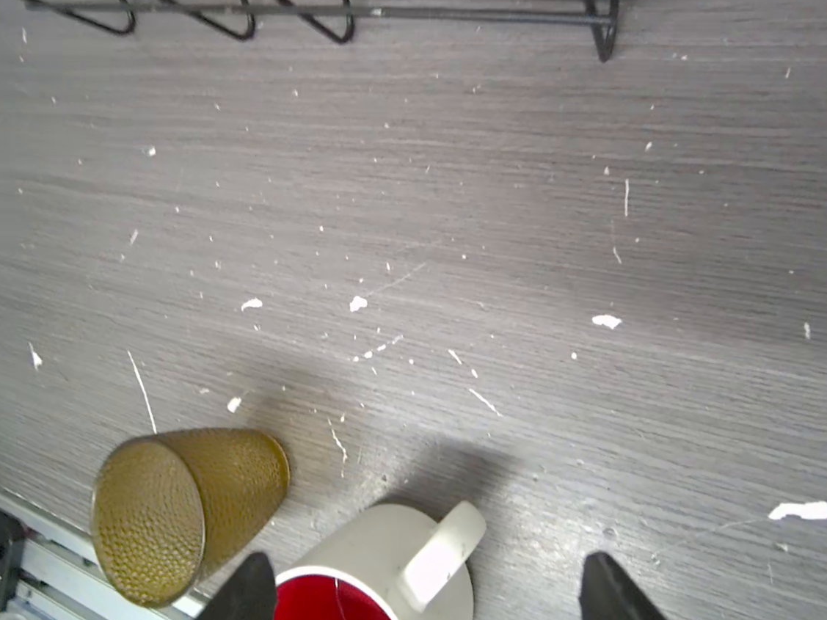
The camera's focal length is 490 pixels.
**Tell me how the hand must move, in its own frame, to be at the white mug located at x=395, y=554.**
left: 1.8 cm, then down: 10.2 cm, then forward: 8.2 cm

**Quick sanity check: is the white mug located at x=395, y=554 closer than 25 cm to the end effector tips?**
yes

